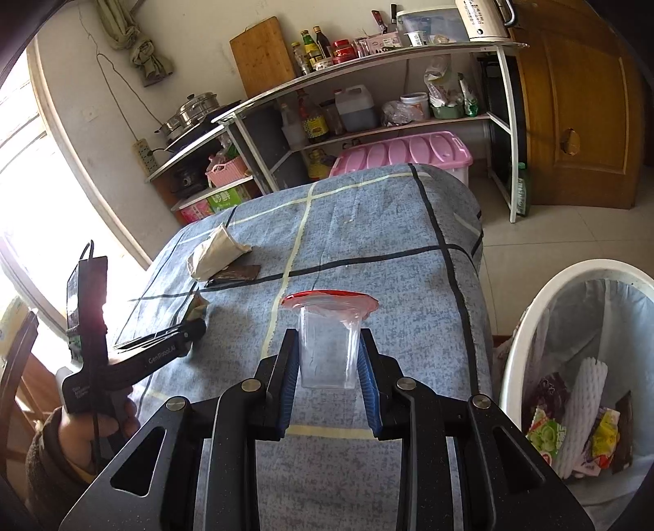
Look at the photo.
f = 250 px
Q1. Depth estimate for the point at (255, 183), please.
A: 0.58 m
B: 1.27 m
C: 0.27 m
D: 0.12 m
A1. B

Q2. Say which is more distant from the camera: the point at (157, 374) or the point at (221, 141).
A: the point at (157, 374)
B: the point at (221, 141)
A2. B

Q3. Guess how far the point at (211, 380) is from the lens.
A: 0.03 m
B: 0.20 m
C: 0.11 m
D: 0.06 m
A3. B

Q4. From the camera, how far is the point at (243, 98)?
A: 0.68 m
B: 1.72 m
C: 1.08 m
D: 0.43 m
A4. C

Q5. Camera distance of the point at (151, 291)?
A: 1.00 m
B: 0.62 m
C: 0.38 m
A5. C

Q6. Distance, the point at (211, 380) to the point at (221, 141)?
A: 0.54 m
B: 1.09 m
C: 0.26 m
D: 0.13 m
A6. B

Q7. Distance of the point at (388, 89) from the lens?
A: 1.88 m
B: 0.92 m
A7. B

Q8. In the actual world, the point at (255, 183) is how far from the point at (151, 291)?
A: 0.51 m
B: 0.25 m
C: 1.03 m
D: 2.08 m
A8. C

